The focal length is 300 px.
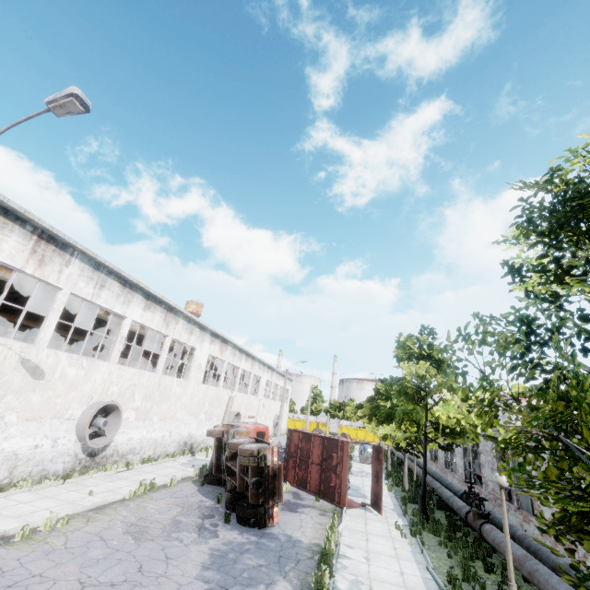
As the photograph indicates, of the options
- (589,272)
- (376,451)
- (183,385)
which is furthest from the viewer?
(183,385)

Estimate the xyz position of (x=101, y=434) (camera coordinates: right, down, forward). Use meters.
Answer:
(-10.10, 7.30, 15.42)

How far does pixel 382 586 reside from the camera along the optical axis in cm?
835

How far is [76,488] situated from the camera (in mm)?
12750

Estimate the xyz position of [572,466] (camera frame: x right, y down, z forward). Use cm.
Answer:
(335, 208, 357)

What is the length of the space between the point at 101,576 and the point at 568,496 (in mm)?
9751

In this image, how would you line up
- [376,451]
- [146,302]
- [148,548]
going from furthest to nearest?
[146,302] > [376,451] > [148,548]

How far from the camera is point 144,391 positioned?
1855 centimetres

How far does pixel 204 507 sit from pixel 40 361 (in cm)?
929

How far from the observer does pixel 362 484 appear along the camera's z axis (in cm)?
2144

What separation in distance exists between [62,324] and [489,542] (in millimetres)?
38805

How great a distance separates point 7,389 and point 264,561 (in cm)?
1132

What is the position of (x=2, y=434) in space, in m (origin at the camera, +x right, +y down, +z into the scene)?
(-11.16, 5.33, 11.25)

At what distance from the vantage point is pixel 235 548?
368 inches

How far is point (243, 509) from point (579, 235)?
12991 millimetres

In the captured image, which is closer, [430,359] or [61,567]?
[61,567]

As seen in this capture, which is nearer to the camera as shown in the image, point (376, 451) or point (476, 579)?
point (476, 579)

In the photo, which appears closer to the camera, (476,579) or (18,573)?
(18,573)

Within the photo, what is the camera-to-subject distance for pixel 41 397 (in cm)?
1259

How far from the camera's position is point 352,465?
29.9 meters

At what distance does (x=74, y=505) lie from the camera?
10.9m

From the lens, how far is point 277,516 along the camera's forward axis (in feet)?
37.9

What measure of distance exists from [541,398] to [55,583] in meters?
10.5
